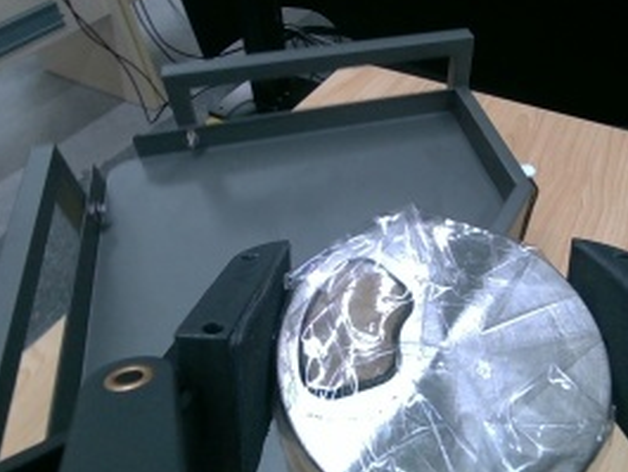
Along the viewing direction, how far away is the foil-capped jar at pixel x=446, y=359 in mm?
Answer: Roughly 81 millimetres from the viewpoint.
More than 3000 millimetres between the camera and point x=20, y=115?
Answer: No
By how much does the camera's distance to point x=624, y=84 exceed its distance to point x=351, y=119 in mm?
Answer: Roughly 496 millimetres.
